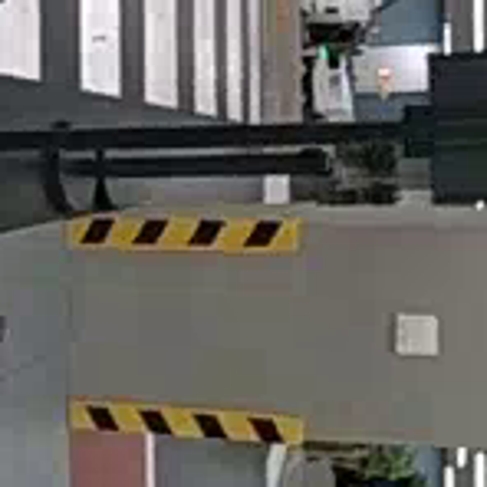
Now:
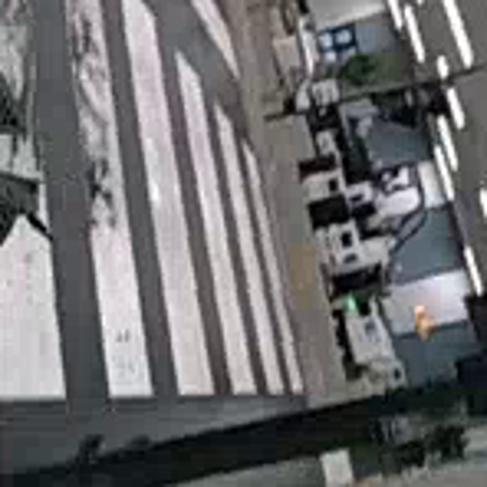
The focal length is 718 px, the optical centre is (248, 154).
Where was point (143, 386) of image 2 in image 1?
[112, 87]
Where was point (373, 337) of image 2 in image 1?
[336, 90]
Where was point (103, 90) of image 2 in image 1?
out of view
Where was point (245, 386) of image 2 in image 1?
[206, 108]
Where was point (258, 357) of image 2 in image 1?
[223, 83]
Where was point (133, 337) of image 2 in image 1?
[109, 40]
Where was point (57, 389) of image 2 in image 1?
[33, 73]
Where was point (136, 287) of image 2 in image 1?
out of view
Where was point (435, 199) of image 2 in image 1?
out of view
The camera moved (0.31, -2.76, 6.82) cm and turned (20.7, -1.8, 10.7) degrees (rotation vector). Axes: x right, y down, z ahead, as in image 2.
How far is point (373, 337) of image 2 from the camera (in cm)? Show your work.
Match in image 1: (336, 90)
Lens distortion: small
With the camera's turn undone = (336, 90) rotated by (-20.7, 1.8, -10.7) degrees = (373, 335)
Shift in y = 335 - 337 = -2 px, too small to triangulate
Depth: about 927.6 cm
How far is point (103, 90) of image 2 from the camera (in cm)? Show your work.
Match in image 1: out of view, so can't triangulate
Depth: about 319.1 cm
